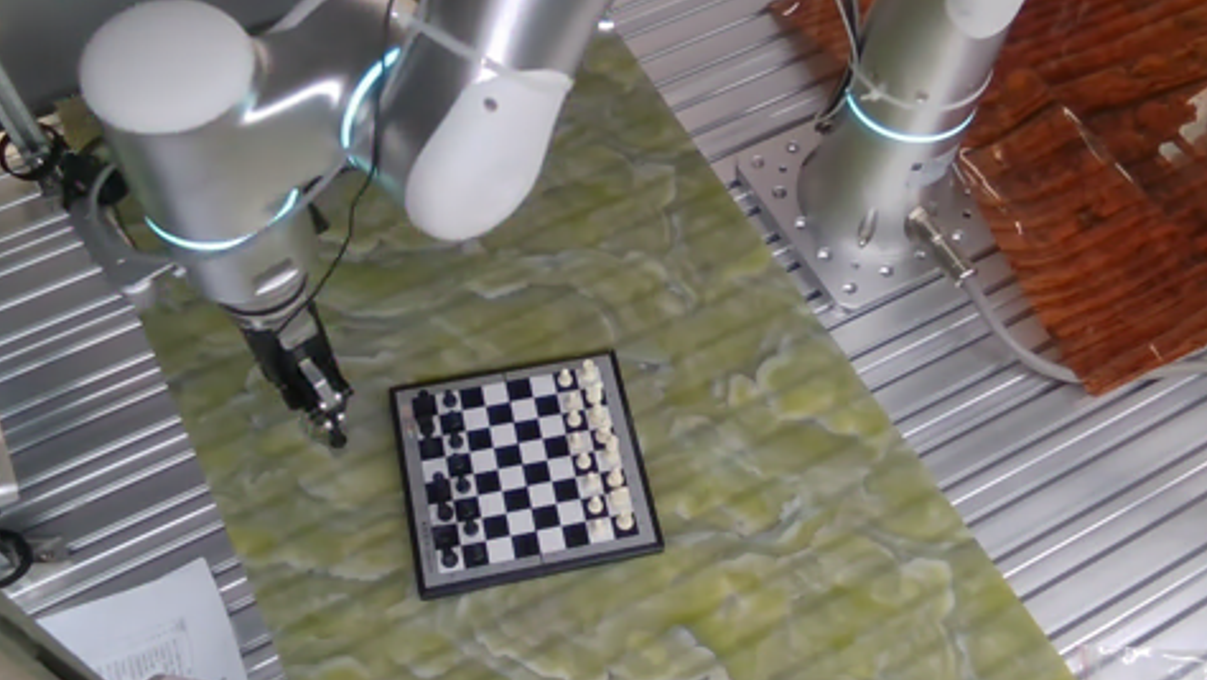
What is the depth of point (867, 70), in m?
1.053
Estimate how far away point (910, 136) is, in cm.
107.8
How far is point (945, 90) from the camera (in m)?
1.026
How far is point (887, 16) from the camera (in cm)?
100.0
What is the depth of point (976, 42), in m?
0.980
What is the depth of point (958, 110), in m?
1.058
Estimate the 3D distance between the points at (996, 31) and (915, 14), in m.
0.074
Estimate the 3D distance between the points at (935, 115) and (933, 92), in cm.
3.1
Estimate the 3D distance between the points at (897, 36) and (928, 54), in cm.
3.0
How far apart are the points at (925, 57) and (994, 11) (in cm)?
6.7
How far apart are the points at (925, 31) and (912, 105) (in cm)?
8.2
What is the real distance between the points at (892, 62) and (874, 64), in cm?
2.3
